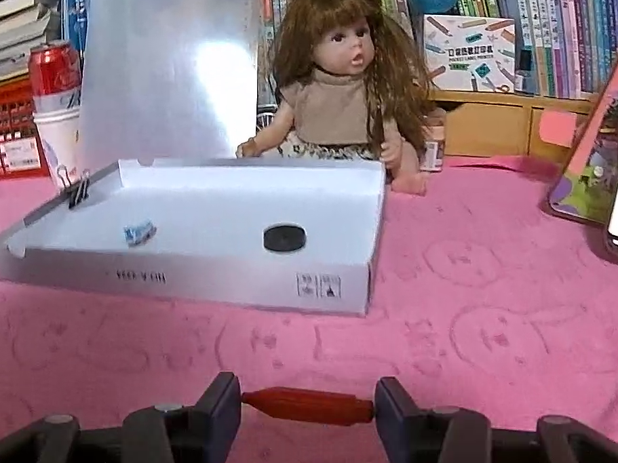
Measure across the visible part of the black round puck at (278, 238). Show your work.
Physical size ~ 3.4 cm
Edge pixels: (263, 238), (306, 238)
Size in pixels = 306 - 263 = 43 px
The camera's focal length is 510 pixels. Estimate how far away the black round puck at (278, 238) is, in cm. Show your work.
Depth = focal length * physical size / size in pixels = 510 * 3.4 / 43 = 40.3 cm
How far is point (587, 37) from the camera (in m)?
0.555
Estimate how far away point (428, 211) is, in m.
0.471
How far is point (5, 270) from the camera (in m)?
0.355
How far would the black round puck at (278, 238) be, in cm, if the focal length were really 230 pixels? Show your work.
Depth = focal length * physical size / size in pixels = 230 * 3.4 / 43 = 18.2 cm
